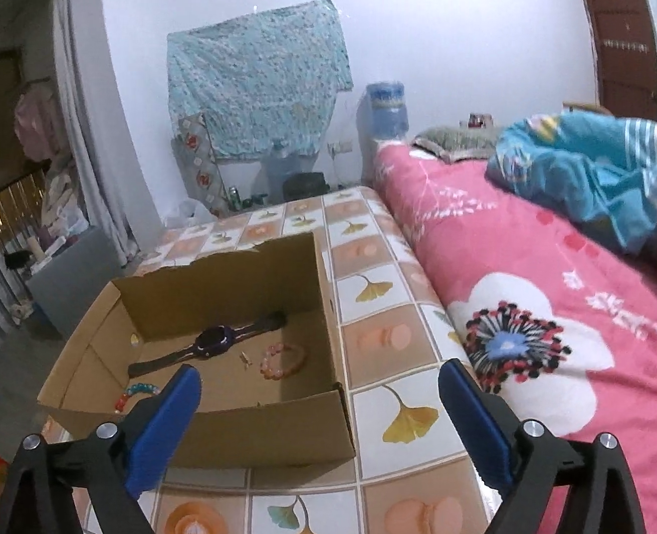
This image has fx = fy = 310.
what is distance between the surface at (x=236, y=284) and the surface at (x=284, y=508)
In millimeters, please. ~268 millimeters
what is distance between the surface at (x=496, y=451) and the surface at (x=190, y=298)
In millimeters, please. ~395 millimeters
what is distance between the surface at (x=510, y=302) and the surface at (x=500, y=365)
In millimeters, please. ~85 millimeters
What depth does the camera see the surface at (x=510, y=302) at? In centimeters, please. ~31.0 centimeters
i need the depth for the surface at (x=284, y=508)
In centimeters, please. ~19.7 centimeters
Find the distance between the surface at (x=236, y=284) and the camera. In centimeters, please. ~38.0 centimeters
